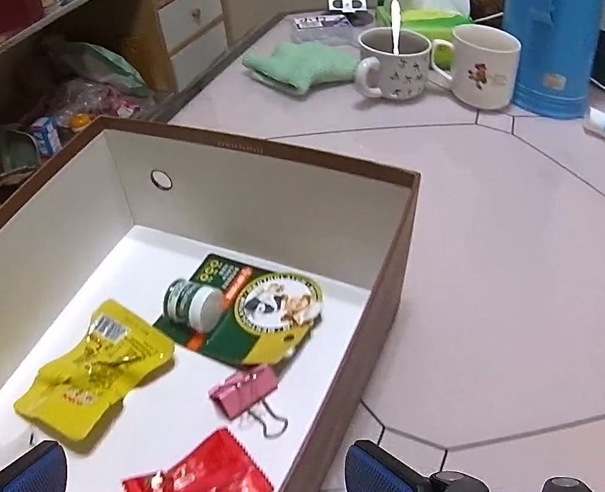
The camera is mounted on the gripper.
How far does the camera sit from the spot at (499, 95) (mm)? 582
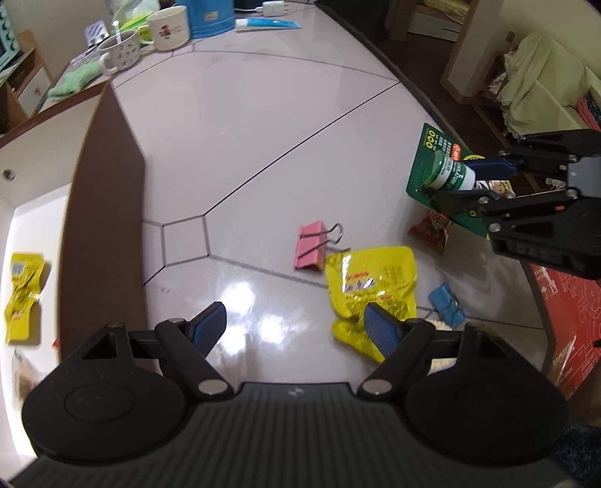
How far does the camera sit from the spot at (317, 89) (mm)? 372
